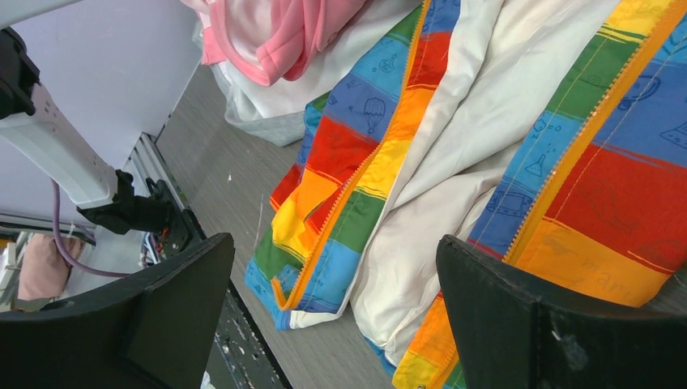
**Question:** distance camera the orange zipper teeth at pixel (650, 46)
(A) 12in (B) 8in
**Answer:** B

**Question:** Looking at this frame, should the TCP go left to align with the orange zipper teeth at pixel (650, 46)?
(A) Yes (B) No
**Answer:** B

